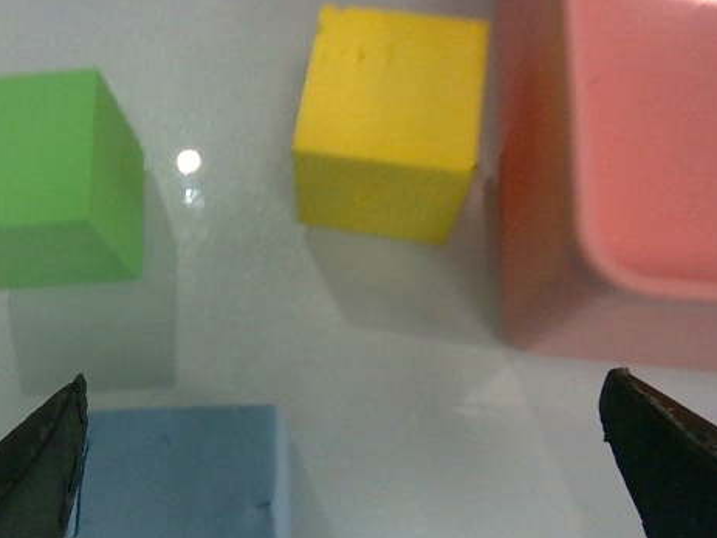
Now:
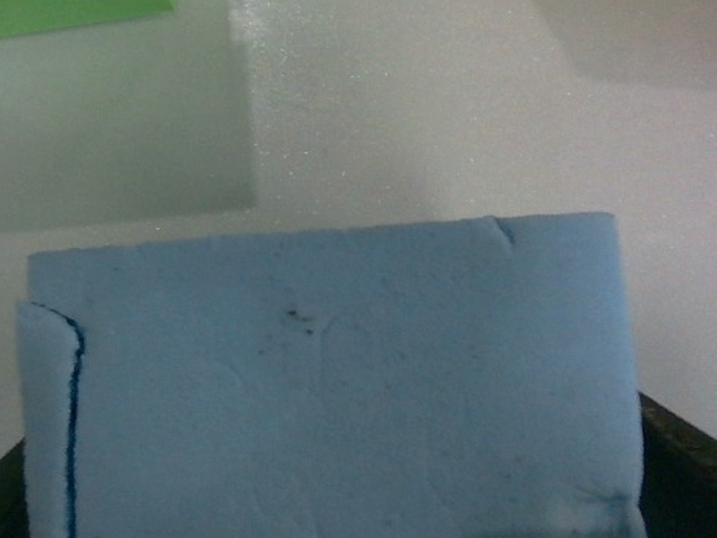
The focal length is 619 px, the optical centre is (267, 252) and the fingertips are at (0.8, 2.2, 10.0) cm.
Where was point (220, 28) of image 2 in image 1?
[164, 290]
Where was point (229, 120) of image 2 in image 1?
[165, 337]
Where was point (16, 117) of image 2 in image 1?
[47, 330]
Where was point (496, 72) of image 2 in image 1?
[304, 319]
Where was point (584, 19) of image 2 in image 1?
[350, 294]
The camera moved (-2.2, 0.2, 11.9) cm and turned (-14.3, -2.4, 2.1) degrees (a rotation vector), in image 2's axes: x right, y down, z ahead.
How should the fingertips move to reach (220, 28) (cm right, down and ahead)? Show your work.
In image 1: (164, 290)
Lens distortion: small
Without the rotation = (164, 290) rotated by (14.3, 2.4, -2.1) degrees = (188, 138)
Parallax in y = 138 - 28 = 110 px
Pixels from centre = 138 - 252 = -114 px
Depth = (focal length * move down - pixels from centre * move ahead) / parallax = (619 * 0.2 - (-114) * 11.9) / 110 = (123.8 - (-1356.6)) / 110 = 1480.4 / 110 = 13.5 cm
Right of the camera = (x - centre x) * depth / focal length = (220 - 267) * 13.5 / 619 = -1.0 cm
Down from the camera = (y - centre y) * depth / focal length = (28 - 252) * 13.5 / 619 = -4.9 cm
From the fingertips = (right, down, depth) - fingertips = (-1.0, -4.9, 13.5) - (0.8, 2.2, 10.0) = (-1.8, -7.1, 3.5) cm
Would closing now pinch that exact spot? no
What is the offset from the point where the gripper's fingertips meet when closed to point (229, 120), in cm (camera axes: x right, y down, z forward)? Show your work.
In image 1: (165, 337)
Lens distortion: small
Without the rotation = (165, 337) rotated by (14.3, 2.4, -2.1) degrees = (192, 185)
Parallax in y = 185 - 120 = 65 px
Pixels from centre = 185 - 252 = -67 px
Depth = (focal length * move down - pixels from centre * move ahead) / parallax = (619 * 0.2 - (-67) * 11.9) / 65 = (123.8 - (-797.3)) / 65 = 921.1 / 65 = 14.2 cm
Right of the camera = (x - centre x) * depth / focal length = (229 - 267) * 14.2 / 619 = -0.9 cm
Down from the camera = (y - centre y) * depth / focal length = (120 - 252) * 14.2 / 619 = -3.0 cm
From the fingertips = (right, down, depth) - fingertips = (-0.9, -3.0, 14.2) - (0.8, 2.2, 10.0) = (-1.7, -5.2, 4.2) cm
Would closing now pinch that exact spot? no
